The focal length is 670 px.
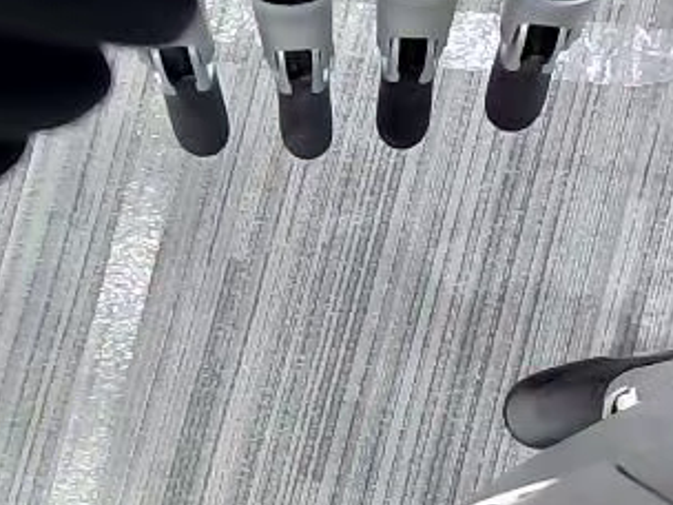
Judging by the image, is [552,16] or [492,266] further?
[492,266]

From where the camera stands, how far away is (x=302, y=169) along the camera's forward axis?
0.635m

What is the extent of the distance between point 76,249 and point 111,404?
0.543 feet

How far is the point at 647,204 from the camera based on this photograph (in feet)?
1.867

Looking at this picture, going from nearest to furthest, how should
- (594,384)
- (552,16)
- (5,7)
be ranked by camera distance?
(5,7) → (552,16) → (594,384)

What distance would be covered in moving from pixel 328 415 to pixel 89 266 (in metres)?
0.291

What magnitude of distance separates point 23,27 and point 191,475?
64.2 centimetres

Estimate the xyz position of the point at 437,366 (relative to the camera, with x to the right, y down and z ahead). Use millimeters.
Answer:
(87, 100, 596)

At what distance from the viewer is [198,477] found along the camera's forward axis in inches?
25.26

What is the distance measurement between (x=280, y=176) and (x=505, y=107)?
0.495 meters

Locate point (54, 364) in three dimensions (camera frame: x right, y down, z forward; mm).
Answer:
(-296, 117, 681)

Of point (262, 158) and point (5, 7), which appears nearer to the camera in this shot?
point (5, 7)

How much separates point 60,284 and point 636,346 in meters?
0.549

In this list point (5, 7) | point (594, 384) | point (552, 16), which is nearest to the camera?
point (5, 7)

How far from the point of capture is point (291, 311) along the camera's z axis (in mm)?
628

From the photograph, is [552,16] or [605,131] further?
[605,131]

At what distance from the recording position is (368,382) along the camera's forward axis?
60.9 cm

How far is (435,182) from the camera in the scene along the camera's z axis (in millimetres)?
606

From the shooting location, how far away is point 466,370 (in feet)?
1.936

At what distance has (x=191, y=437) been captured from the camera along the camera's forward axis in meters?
0.644

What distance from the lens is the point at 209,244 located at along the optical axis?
65.1 centimetres

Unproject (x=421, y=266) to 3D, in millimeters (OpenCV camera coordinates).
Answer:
(75, 13, 604)

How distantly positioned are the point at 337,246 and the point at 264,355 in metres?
0.125
